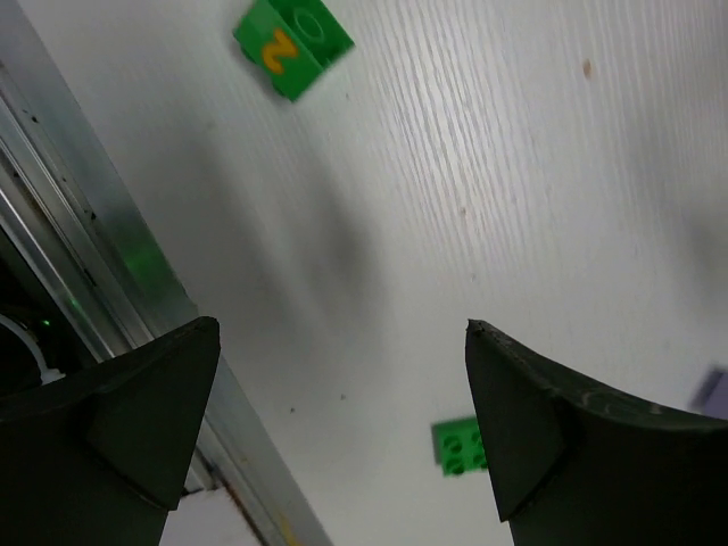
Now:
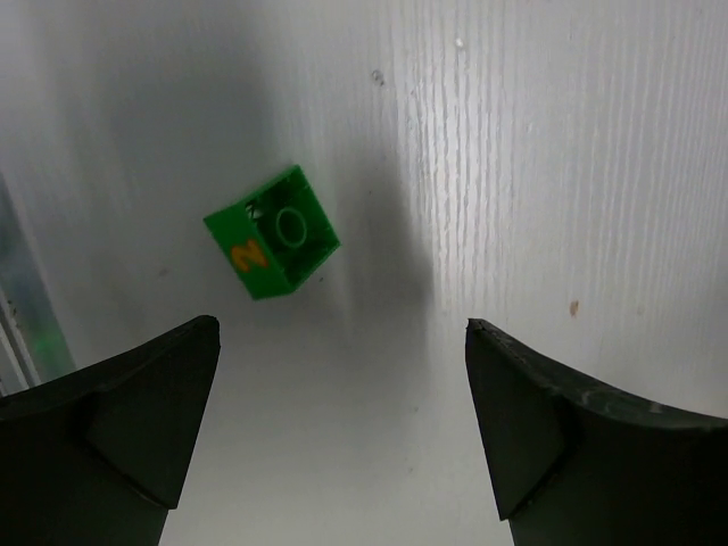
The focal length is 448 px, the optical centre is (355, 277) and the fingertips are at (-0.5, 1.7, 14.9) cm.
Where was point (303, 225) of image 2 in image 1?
[319, 27]
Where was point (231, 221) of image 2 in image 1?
[256, 17]
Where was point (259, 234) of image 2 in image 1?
[283, 20]
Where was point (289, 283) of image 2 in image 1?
[320, 66]
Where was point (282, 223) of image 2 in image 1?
[300, 20]
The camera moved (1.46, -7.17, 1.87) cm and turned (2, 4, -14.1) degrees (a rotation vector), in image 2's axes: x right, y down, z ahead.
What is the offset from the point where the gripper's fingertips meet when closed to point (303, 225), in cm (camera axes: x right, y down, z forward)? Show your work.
In image 1: (319, 27)
Lens distortion: small
With the camera's turn undone = (319, 27) rotated by (-2, -4, 14.1) degrees = (348, 41)
Shift in y = 41 - 225 = -184 px
Pixels from centre = 41 - 277 = -236 px
Depth = (focal length * move down - pixels from centre * move ahead) / shift = (448 * (-7.17) - (-236) * 1.87) / (-184) = (-3212.16 - (-441.32)) / (-184) = -2770.84 / (-184) = 15.1 cm
Right of the camera = (x - centre x) * depth / focal length = (303 - 355) * 15.1 / 448 = -1.8 cm
Down from the camera = (y - centre y) * depth / focal length = (225 - 277) * 15.1 / 448 = -1.8 cm
From the fingertips = (right, down, depth) - fingertips = (-1.8, -1.8, 15.1) - (-0.5, 1.7, 14.9) = (-1.3, -3.5, 0.2) cm
Between the fingers? no
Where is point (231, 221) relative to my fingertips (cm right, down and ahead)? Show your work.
In image 1: (256, 17)
Lens distortion: small
With the camera's turn undone = (256, 17) rotated by (-2, -4, 14.1) degrees = (290, 14)
Shift in y = 14 - 221 = -207 px
Pixels from centre = 14 - 277 = -263 px
Depth = (focal length * move down - pixels from centre * move ahead) / shift = (448 * (-7.17) - (-263) * 1.87) / (-207) = (-3212.16 - (-491.81)) / (-207) = -2720.35 / (-207) = 13.1 cm
Right of the camera = (x - centre x) * depth / focal length = (231 - 355) * 13.1 / 448 = -3.6 cm
Down from the camera = (y - centre y) * depth / focal length = (221 - 277) * 13.1 / 448 = -1.6 cm
From the fingertips = (right, down, depth) - fingertips = (-3.6, -1.6, 13.1) - (-0.5, 1.7, 14.9) = (-3.1, -3.3, -1.8) cm
Between the fingers? no
